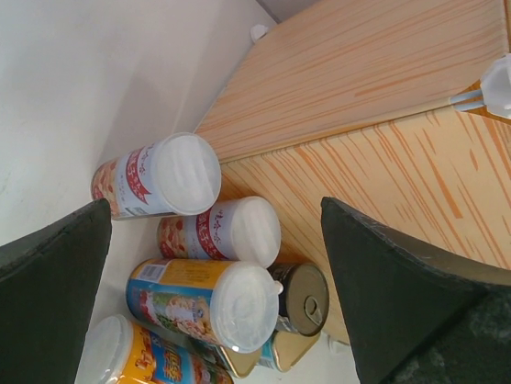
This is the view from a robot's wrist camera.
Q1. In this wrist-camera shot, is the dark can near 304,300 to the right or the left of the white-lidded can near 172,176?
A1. Right

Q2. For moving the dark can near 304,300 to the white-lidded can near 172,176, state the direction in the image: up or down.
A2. Up

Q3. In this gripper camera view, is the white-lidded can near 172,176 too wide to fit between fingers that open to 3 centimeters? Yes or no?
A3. Yes

